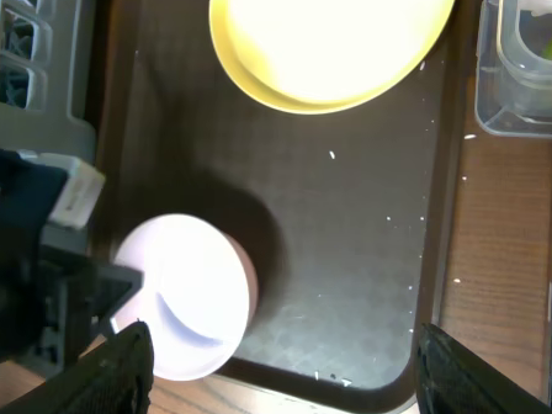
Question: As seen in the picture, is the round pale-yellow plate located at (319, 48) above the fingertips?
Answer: yes

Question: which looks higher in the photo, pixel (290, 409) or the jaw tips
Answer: the jaw tips

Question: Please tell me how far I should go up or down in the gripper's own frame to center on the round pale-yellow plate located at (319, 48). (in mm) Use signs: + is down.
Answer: -58

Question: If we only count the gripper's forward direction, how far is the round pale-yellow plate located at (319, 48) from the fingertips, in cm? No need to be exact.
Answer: 26

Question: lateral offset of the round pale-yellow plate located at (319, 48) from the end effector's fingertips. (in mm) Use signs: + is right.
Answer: +30

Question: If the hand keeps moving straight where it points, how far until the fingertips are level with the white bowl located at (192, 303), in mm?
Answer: 203

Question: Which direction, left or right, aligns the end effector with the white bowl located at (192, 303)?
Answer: left

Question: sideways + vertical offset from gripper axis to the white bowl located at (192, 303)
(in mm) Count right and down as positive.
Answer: (-74, +140)

